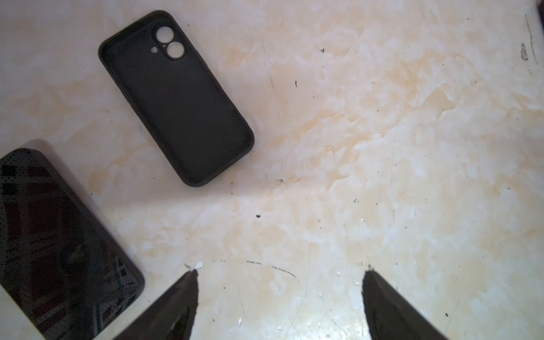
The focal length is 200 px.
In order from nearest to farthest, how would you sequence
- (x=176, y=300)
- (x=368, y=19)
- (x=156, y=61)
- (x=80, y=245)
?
(x=176, y=300)
(x=80, y=245)
(x=156, y=61)
(x=368, y=19)

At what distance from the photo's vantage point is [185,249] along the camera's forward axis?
7.17 inches

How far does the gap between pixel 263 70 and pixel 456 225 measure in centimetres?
25.1

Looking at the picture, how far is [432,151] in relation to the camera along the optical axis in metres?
0.213

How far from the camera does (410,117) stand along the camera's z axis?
215 millimetres

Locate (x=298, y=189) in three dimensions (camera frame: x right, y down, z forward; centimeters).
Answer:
(2.7, 1.7, 19.6)

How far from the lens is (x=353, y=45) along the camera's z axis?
0.219 metres

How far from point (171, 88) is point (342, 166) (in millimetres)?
180

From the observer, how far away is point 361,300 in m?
0.189

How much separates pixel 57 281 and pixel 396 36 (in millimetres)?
387

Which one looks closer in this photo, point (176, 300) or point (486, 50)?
point (176, 300)

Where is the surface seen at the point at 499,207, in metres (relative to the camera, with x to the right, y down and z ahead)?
(0.251, 0.038, 0.212)

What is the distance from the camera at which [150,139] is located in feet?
0.623

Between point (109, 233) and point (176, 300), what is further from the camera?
point (109, 233)

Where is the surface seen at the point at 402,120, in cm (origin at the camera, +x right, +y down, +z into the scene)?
(14.2, -5.0, 21.4)

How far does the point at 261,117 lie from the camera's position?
20.1 centimetres

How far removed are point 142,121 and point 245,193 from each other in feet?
0.354

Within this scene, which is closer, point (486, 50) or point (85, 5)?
point (85, 5)

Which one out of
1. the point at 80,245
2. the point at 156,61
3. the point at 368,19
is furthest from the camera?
the point at 368,19

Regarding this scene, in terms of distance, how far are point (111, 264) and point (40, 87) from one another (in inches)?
6.28

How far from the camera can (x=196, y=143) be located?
0.191 meters

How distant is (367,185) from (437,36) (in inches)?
7.58

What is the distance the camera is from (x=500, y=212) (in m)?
0.212
